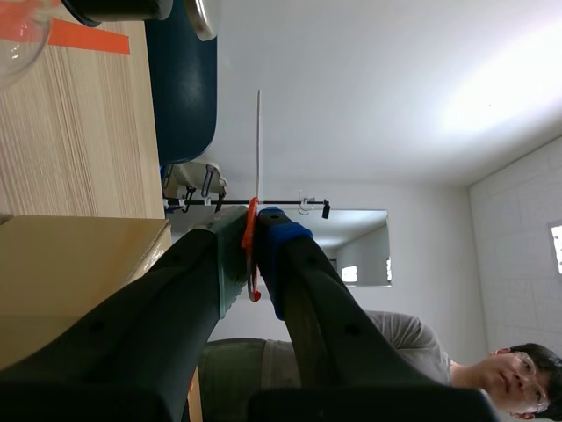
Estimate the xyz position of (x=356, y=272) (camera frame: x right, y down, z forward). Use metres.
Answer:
(0.611, 0.563, 3.018)

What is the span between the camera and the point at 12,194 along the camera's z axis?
9.48 inches

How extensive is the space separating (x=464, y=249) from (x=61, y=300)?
284.2cm

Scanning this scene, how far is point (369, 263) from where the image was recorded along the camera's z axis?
2852 millimetres

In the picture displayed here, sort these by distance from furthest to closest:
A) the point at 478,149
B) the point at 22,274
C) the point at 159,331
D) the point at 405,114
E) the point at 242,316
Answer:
the point at 242,316 > the point at 478,149 > the point at 405,114 > the point at 22,274 > the point at 159,331

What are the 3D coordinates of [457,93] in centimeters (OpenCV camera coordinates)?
(77.6, -52.1, 154.1)

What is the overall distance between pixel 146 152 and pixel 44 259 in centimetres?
33.1

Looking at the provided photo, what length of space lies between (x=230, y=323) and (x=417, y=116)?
1786 millimetres

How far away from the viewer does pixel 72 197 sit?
312 millimetres

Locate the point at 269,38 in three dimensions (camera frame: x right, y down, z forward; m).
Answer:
(-0.064, -0.629, 1.260)

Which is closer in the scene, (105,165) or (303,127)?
(105,165)

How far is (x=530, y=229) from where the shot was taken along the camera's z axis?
2.08 m

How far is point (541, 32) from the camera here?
1.20 m

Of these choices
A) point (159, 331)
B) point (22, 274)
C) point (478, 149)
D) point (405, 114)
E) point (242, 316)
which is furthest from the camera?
point (242, 316)

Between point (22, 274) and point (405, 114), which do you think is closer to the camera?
point (22, 274)

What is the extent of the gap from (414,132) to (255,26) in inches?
42.91

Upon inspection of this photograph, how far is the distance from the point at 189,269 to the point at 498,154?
2452 millimetres

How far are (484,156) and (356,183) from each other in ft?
2.91

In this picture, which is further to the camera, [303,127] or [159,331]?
[303,127]

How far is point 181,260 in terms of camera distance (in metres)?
0.09

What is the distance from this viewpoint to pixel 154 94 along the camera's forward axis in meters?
0.52

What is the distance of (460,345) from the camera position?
2.44 meters

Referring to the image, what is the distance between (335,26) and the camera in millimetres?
1203
